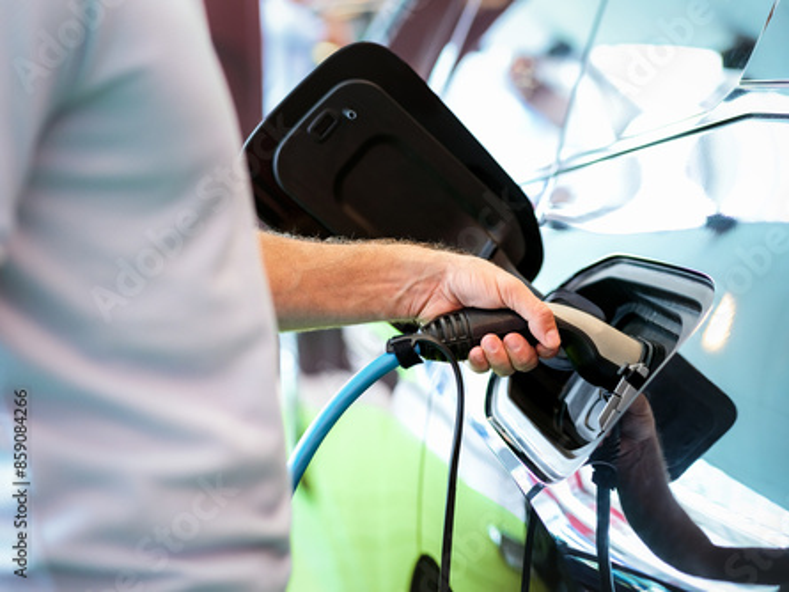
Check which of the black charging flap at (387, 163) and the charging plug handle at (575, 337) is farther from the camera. the black charging flap
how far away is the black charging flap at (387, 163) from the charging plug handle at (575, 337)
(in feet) approximately 1.0 ft
